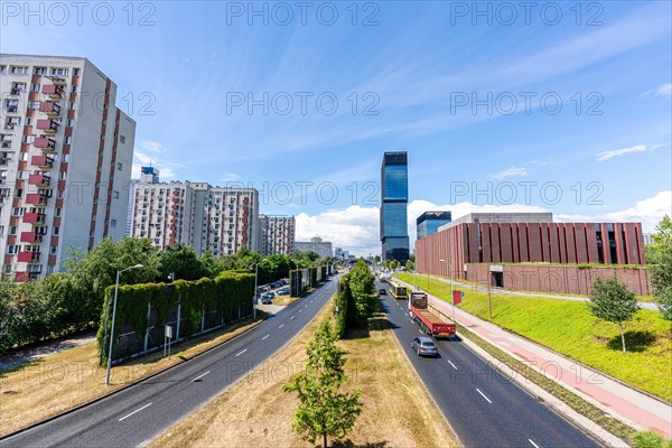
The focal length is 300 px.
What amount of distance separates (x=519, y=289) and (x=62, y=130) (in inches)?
3131

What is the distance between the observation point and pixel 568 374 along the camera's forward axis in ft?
69.6

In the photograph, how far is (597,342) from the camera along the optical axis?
978 inches

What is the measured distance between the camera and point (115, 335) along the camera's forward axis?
23844mm

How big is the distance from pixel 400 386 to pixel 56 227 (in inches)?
2237

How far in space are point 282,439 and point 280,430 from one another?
0.78 metres

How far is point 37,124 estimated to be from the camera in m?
48.2

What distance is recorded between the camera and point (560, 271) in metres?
43.7

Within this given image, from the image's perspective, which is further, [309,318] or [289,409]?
[309,318]

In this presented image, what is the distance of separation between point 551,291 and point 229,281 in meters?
45.9

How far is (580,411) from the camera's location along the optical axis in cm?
1589

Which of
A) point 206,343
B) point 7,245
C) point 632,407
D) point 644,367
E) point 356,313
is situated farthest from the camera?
point 7,245

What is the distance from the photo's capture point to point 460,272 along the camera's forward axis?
77.0 m

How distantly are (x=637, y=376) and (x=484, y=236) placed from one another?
57.5 meters

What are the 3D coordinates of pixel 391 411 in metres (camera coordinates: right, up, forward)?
(2.93, -9.91, 15.91)

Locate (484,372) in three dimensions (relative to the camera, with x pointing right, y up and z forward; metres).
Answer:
(10.77, -10.77, 21.88)

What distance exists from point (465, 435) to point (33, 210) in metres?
63.5

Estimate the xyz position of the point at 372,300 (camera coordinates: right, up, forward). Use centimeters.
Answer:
(437, -921, 3619)

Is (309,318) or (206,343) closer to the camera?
(206,343)

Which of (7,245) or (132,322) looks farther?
(7,245)

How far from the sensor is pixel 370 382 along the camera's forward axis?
1998 cm

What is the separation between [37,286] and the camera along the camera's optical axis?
29.0 meters

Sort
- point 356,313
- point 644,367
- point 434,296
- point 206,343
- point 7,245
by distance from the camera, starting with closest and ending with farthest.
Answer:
1. point 644,367
2. point 206,343
3. point 356,313
4. point 7,245
5. point 434,296
